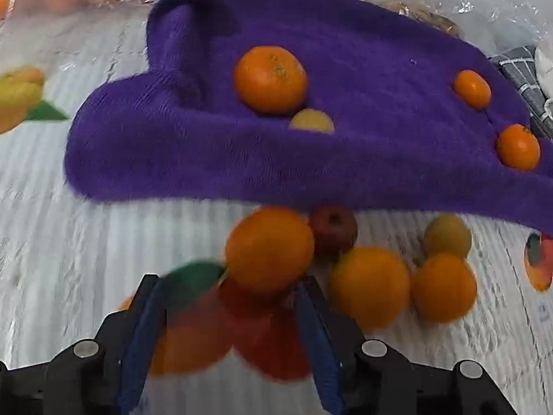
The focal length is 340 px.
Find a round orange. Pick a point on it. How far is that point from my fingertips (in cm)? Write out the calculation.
Where the fingertips would meet: pixel (229, 286), depth: about 13.1 cm
Round orange: pixel (269, 251), depth: about 11.6 cm
Forward = object depth - fingertip depth = 11.6 - 13.1 = -1.5 cm
Right of the fingertips: about 1.4 cm
Down from the fingertips: about -1.6 cm
Straight-line distance = sqrt(forward^2 + right^2 + down^2) = sqrt((-1.5)^2 + 1.4^2 + (-1.6)^2) = 2.6 cm
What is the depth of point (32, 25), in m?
0.224
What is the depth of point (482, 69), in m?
0.276
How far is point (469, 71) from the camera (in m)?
0.242
